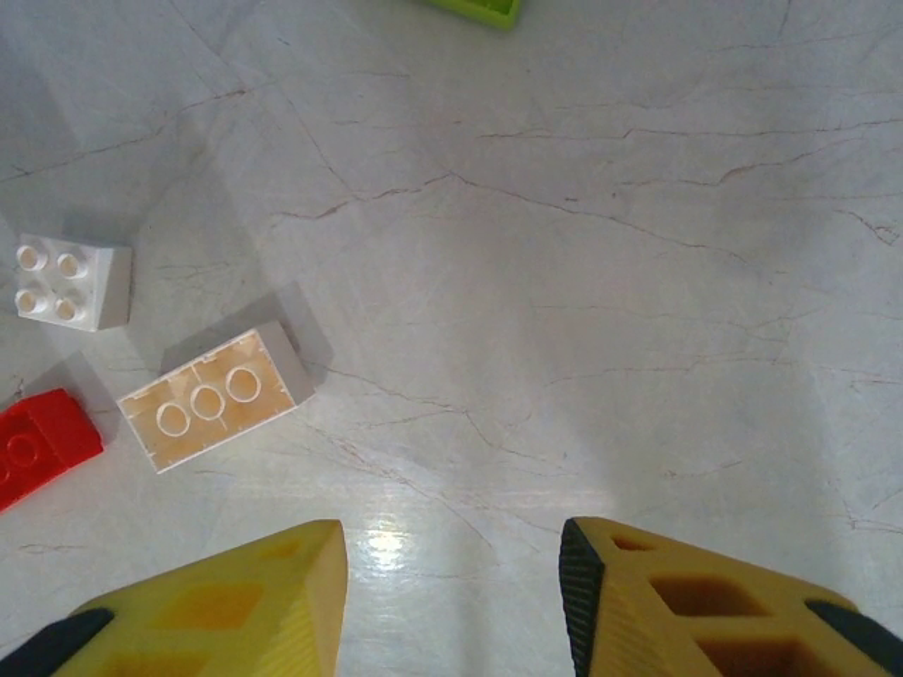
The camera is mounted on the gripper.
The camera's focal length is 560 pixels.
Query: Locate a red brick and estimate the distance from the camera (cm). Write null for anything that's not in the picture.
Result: (43, 444), 21.4 centimetres
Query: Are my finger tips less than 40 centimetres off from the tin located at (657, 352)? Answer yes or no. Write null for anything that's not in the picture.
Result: null
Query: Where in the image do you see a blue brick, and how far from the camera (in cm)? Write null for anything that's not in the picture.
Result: null
